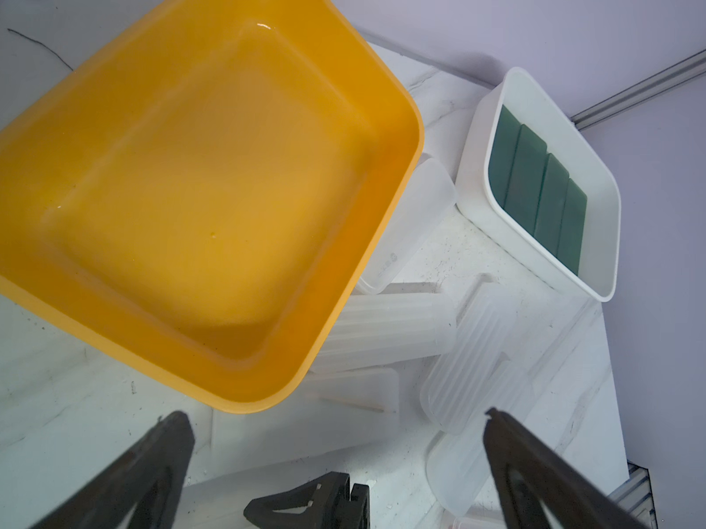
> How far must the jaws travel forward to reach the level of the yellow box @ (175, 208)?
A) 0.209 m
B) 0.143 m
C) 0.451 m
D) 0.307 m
A
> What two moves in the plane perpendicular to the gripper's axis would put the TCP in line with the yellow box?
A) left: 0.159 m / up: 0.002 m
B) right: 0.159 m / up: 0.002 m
A
